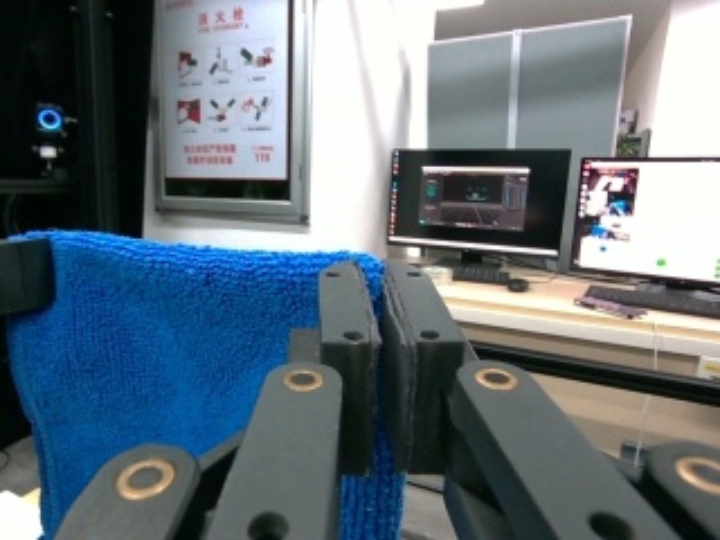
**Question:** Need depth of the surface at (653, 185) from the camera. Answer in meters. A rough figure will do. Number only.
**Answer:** 1.5

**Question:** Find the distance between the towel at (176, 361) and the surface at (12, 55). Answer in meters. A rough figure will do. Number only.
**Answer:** 1.6

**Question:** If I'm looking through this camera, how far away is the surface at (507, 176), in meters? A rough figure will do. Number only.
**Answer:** 1.7

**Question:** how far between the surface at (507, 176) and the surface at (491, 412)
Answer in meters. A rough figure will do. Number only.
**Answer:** 1.7

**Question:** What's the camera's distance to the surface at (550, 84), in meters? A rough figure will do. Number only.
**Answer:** 1.8

